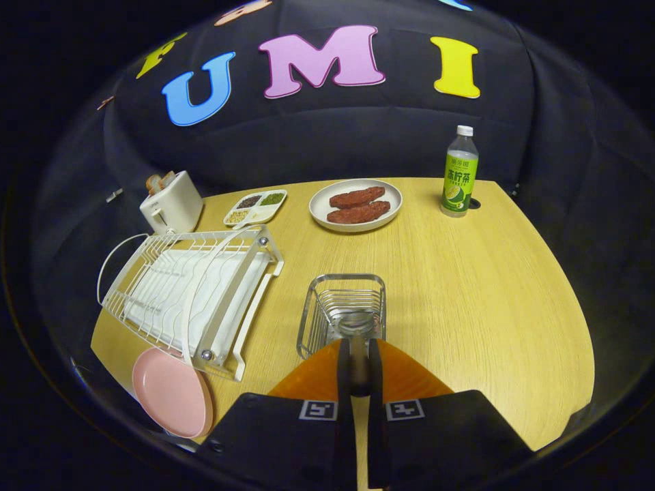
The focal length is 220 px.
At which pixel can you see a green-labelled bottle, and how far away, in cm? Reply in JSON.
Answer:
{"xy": [460, 174], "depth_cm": 33.7}

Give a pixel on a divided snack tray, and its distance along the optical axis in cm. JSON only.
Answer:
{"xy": [255, 206], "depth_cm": 55.5}

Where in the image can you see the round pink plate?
(172, 392)

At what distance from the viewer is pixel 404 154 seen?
598 mm

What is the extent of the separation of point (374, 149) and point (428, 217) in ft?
1.109

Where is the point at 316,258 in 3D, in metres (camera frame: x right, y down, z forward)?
(-0.018, 0.024, 0.373)

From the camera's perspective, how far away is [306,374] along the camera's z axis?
0.095 metres

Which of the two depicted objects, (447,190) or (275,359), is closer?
(275,359)

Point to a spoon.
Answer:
(357, 335)

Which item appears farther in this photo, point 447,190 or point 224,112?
point 224,112

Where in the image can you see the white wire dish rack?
(192, 293)

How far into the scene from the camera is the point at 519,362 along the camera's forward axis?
0.513ft

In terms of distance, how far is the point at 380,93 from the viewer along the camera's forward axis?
1.555ft

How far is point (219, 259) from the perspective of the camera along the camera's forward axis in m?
0.411

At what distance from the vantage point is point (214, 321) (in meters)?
0.232

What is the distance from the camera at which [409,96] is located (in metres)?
0.464

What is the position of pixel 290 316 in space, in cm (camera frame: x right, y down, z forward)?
(-5.2, 10.9, 29.0)

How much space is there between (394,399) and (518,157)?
35.57 inches

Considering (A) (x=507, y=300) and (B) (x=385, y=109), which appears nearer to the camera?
(A) (x=507, y=300)

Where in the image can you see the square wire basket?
[342, 308]

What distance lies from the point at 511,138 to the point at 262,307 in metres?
0.900

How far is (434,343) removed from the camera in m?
0.218

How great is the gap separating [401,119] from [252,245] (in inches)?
21.94
